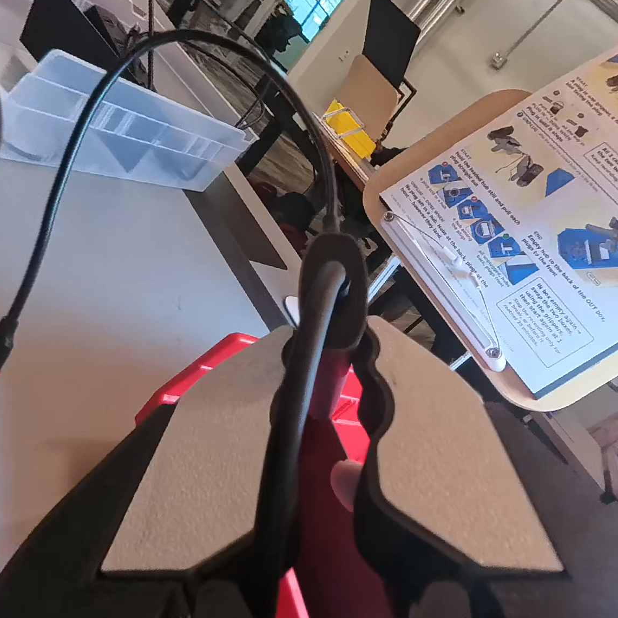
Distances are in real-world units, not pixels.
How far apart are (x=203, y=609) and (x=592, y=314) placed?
1.524ft

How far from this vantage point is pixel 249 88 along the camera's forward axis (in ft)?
17.397

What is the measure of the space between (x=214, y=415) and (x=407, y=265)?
42.6 cm

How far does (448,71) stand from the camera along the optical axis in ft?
16.121

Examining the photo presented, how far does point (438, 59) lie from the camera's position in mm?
4987

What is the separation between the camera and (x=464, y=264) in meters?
0.468

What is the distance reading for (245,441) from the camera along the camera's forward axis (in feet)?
0.272

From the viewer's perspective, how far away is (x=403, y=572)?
0.065 meters

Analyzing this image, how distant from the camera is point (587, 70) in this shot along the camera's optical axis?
0.519m

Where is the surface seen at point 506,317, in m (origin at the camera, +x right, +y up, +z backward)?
(0.203, -0.013, -0.435)

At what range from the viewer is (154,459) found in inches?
3.14

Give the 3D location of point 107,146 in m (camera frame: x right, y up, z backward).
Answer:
(-0.182, 0.142, -0.429)

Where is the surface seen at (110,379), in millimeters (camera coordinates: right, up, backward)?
(-128, -49, -288)

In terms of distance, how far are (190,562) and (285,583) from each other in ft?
0.718

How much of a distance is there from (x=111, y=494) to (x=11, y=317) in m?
0.167

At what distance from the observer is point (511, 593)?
2.14 inches
